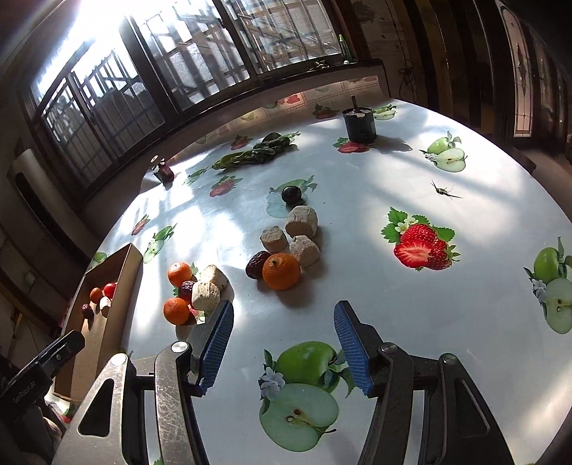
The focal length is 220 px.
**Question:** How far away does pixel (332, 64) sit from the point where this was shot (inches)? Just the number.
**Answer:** 37.1

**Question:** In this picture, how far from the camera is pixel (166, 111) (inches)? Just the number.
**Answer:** 44.9

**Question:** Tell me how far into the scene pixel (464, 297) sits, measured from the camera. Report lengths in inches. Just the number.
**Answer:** 5.3

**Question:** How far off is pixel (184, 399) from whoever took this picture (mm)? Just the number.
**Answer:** 50

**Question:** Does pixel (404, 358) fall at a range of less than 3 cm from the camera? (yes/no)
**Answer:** no

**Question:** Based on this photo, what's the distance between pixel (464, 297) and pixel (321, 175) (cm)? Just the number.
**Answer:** 26.0

